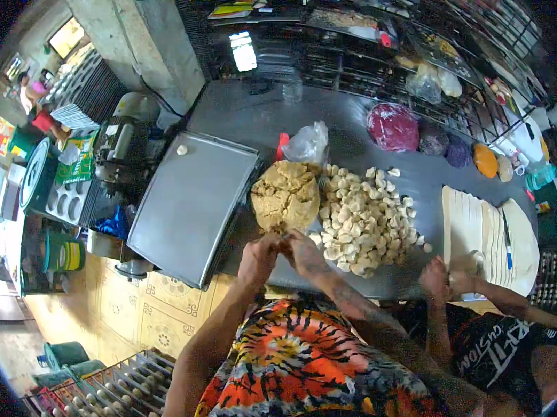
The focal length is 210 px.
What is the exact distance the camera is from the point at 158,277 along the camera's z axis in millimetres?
1332

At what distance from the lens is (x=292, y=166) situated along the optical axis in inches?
24.79

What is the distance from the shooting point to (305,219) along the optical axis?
2.058 feet

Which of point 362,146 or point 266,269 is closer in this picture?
point 266,269

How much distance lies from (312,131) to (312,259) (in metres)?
0.470

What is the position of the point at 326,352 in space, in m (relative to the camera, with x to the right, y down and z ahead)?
(0.074, 0.228, 0.275)

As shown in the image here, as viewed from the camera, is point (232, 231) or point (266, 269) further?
point (232, 231)

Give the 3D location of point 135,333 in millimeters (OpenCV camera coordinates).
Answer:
(-1224, 1038, 1267)

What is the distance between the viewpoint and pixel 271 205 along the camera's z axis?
2.023ft

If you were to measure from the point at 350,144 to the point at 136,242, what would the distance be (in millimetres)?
833

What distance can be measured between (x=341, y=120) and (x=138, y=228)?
2.744 feet

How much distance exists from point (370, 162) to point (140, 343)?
204.0 cm

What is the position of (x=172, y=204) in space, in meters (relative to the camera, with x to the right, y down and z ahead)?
(-0.354, -0.015, 0.651)

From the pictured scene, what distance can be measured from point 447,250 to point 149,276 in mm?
1758

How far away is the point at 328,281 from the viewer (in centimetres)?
44.2

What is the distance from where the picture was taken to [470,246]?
1.813 ft

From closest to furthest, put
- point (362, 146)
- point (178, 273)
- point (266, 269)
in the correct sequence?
point (266, 269)
point (178, 273)
point (362, 146)

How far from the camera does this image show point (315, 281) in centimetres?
45.3

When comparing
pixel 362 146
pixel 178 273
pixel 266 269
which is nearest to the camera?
pixel 266 269

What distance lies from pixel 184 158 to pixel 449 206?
3.179 ft

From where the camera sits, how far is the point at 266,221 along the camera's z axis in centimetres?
62.2

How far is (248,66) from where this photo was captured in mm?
638
